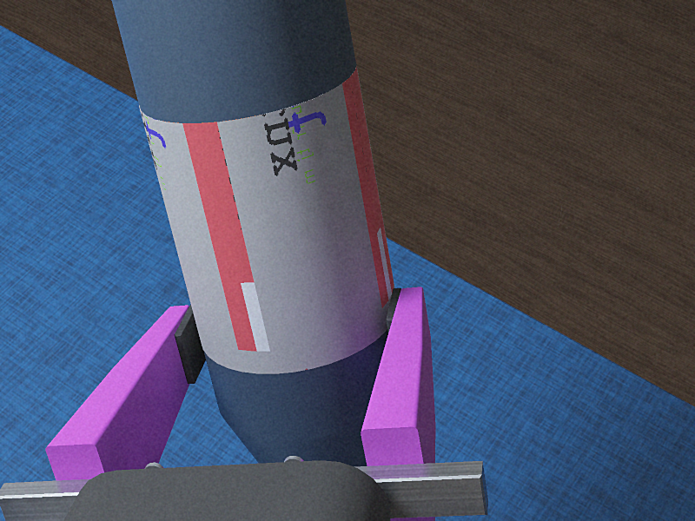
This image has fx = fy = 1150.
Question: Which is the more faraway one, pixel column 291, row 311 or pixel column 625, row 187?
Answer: pixel column 625, row 187

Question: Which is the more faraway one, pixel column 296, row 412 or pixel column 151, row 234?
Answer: pixel column 151, row 234

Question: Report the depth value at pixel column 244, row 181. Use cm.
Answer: approx. 29.4 cm

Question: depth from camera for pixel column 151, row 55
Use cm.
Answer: approx. 28.7 cm

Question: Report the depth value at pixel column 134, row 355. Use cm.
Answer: approx. 32.0 cm

